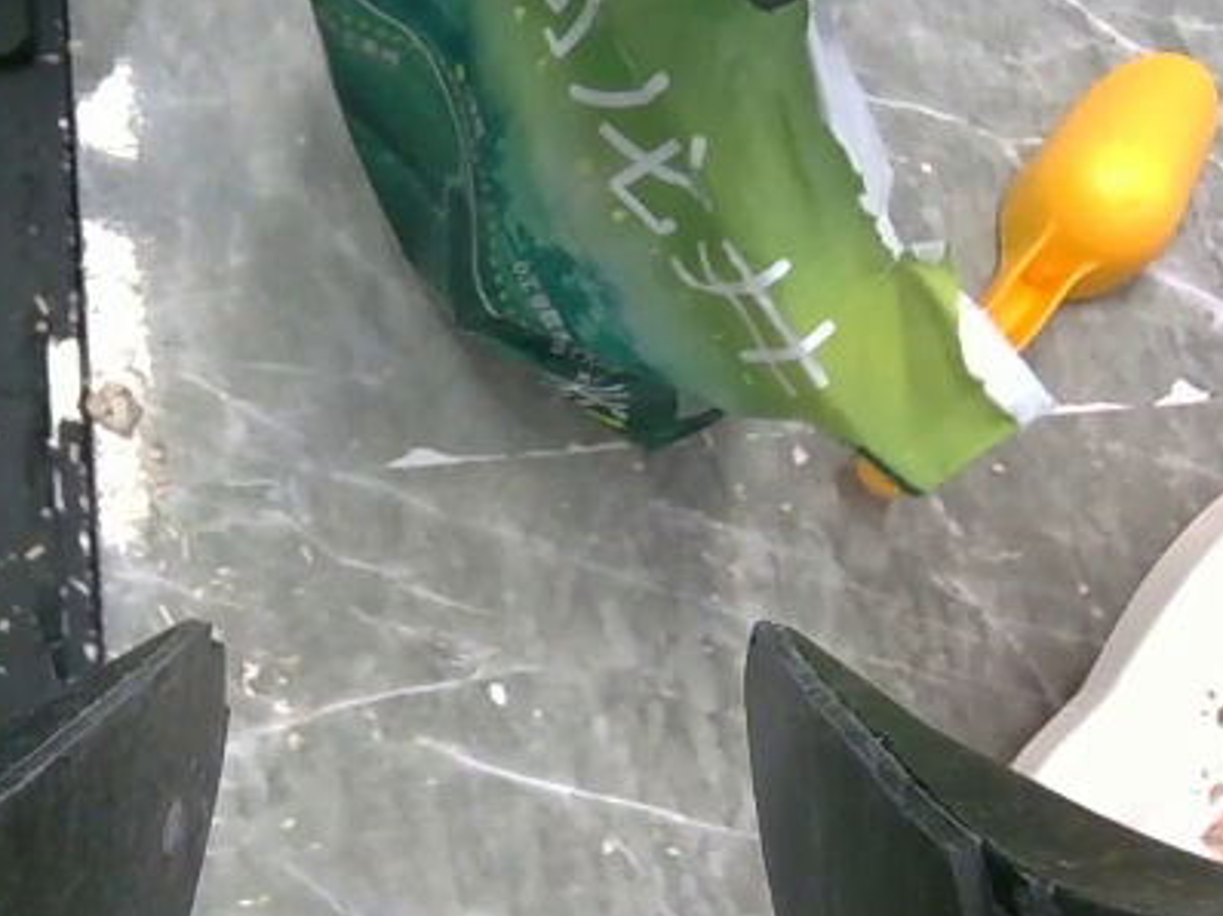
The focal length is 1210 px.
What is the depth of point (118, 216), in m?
0.433
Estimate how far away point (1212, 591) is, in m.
0.346
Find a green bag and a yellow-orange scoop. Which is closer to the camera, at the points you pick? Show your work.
Green bag: at (628, 161), depth ≈ 28.0 cm
Yellow-orange scoop: at (1098, 201), depth ≈ 43.9 cm
Comparison: 28.0 < 43.9
Closer: green bag
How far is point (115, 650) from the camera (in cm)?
41.4
